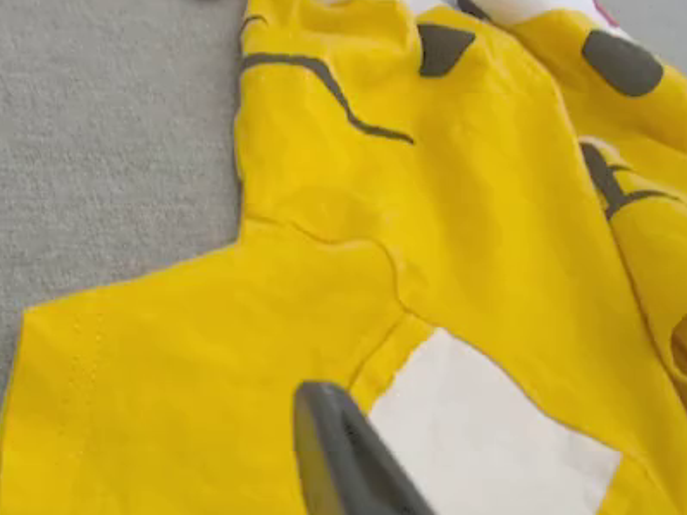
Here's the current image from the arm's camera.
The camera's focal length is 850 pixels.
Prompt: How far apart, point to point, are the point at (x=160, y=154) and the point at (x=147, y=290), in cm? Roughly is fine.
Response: 6 cm

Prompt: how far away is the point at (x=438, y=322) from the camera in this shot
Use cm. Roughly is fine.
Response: 24 cm

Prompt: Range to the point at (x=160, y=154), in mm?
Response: 248 mm

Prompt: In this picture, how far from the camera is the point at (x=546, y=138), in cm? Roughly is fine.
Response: 30 cm

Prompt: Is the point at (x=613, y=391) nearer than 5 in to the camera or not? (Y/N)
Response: N

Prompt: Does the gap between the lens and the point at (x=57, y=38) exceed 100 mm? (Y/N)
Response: Y

